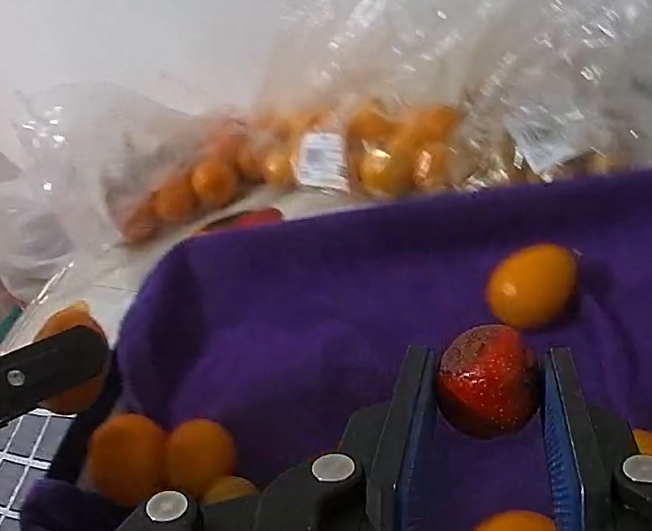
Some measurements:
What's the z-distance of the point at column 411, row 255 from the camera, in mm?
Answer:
278 mm.
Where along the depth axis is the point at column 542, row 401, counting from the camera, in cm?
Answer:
10.4 cm.
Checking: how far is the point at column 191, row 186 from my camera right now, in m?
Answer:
0.448 m.
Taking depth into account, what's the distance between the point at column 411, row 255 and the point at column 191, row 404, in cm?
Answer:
13.9 cm.
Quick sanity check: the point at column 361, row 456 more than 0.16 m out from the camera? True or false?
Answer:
False.
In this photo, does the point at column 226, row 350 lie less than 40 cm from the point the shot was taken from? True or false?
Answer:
True.
